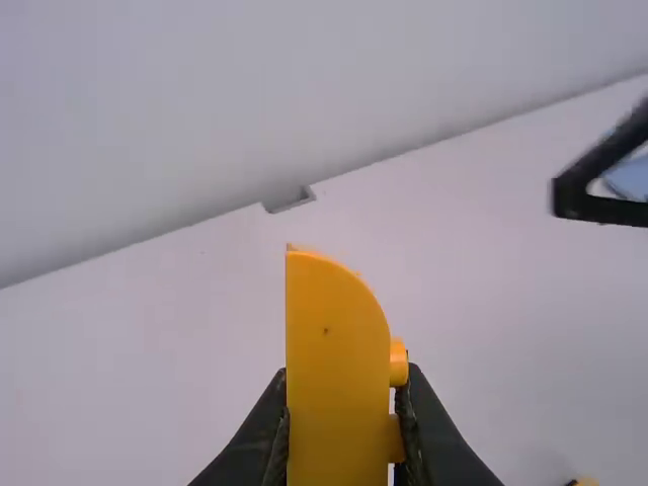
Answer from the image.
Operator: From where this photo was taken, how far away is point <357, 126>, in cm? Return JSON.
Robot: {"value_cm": 52.9}
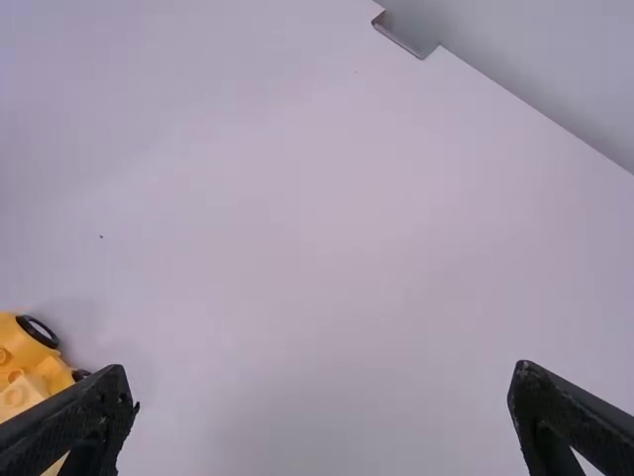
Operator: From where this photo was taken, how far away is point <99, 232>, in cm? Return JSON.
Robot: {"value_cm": 26.7}
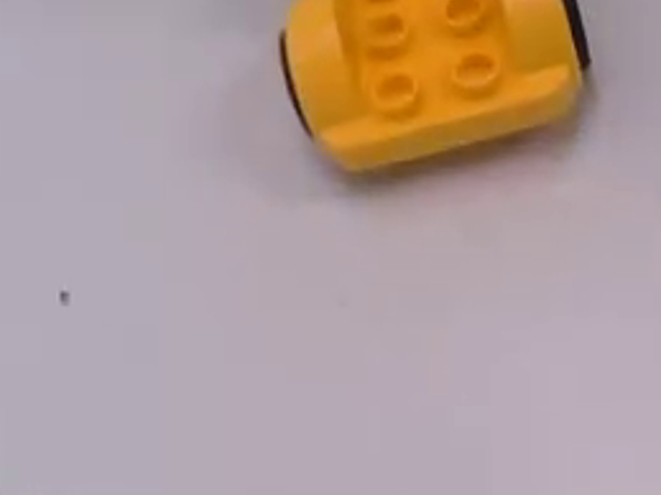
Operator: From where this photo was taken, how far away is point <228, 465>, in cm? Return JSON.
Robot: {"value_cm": 19.4}
